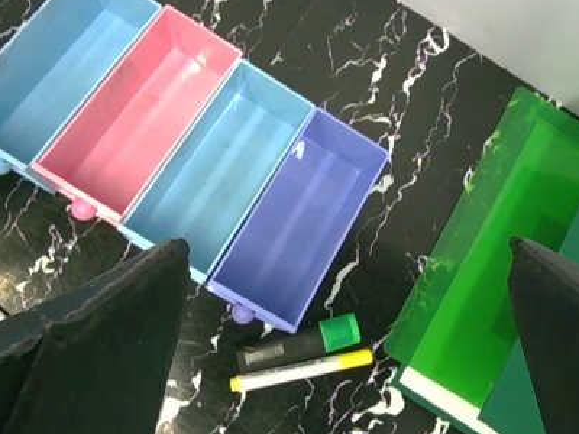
Which direction of camera yaw, left or right, would bring the pink bin at x=104, y=156 closer to the middle of the image?
Left
To grab the pink bin at x=104, y=156, should the gripper move toward the right or left side of the image?
Left
